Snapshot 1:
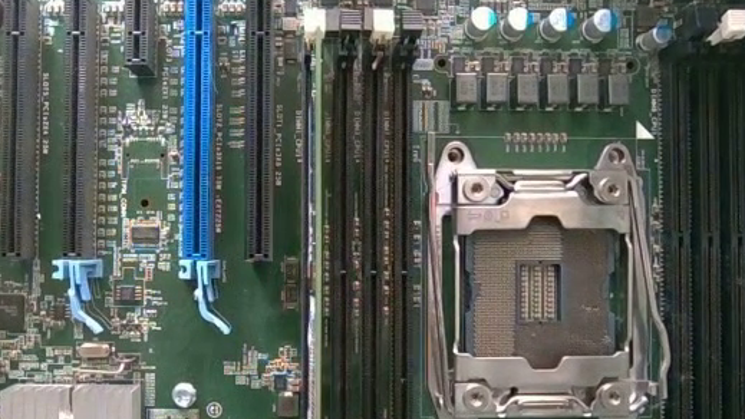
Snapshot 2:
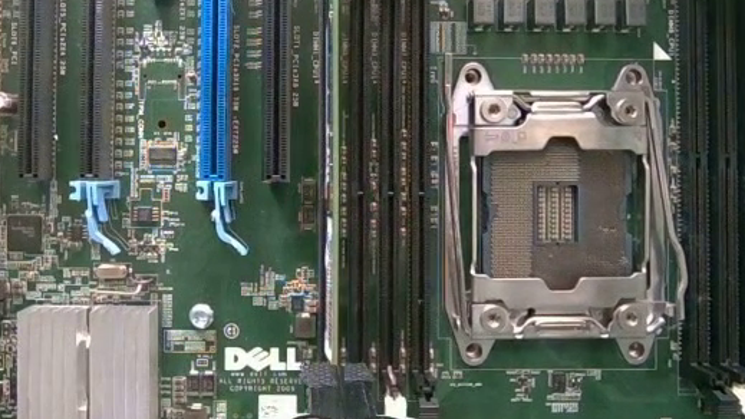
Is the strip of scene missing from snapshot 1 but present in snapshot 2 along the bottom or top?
bottom
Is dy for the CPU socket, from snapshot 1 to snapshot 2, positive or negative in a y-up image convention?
positive
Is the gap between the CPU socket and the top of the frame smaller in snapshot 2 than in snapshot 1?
yes
